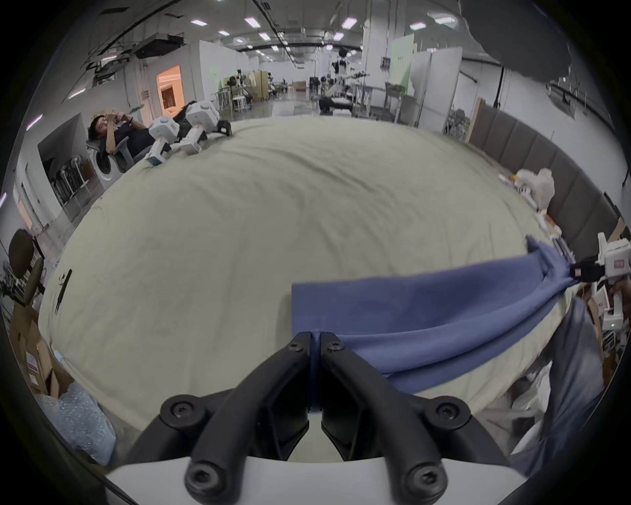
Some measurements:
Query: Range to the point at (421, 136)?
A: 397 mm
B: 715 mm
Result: B
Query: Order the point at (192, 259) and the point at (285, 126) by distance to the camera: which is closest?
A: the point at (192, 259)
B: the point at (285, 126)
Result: A
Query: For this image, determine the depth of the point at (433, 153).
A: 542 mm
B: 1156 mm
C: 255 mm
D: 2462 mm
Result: A
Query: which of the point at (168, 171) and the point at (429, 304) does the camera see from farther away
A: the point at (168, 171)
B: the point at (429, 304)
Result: A
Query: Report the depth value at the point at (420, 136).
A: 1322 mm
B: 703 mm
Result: B
